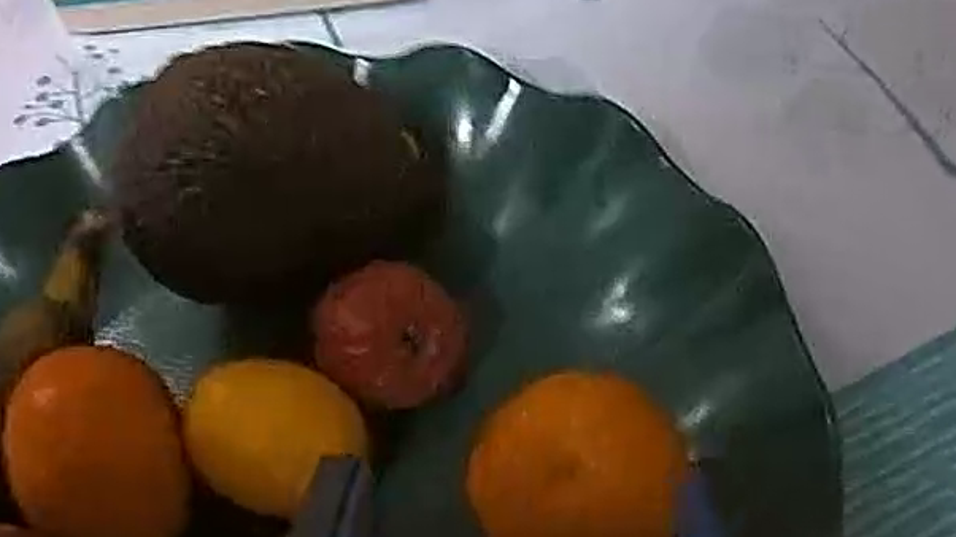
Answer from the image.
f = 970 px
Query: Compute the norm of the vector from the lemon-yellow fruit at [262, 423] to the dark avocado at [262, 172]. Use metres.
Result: My estimate is 0.052 m.
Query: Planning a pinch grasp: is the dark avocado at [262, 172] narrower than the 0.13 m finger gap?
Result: Yes
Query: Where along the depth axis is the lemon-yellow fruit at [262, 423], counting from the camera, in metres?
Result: About 0.173 m.
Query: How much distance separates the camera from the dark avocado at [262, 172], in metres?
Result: It's about 0.194 m away.
